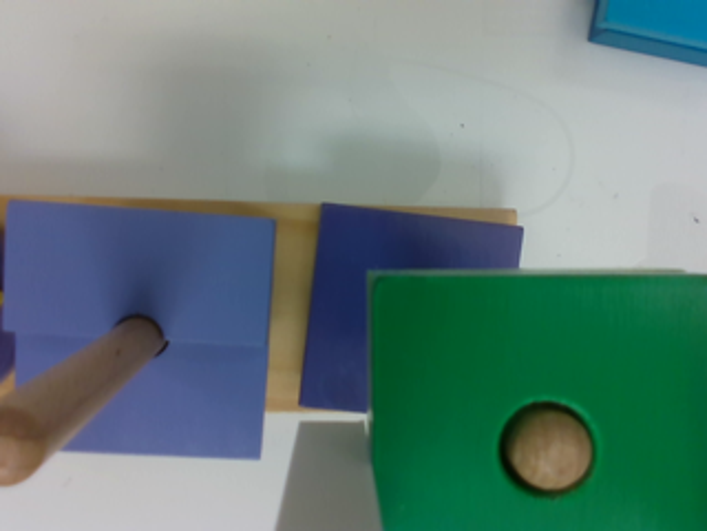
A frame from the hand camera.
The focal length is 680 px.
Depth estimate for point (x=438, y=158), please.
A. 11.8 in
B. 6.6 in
A
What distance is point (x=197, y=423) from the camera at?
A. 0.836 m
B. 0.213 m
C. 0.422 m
B
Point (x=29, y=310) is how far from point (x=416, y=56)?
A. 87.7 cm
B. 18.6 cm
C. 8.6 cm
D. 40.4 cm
B
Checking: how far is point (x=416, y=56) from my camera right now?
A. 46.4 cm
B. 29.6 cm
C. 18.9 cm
B
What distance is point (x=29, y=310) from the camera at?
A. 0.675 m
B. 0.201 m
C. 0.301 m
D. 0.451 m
B
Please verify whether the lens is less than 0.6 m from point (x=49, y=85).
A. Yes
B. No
A
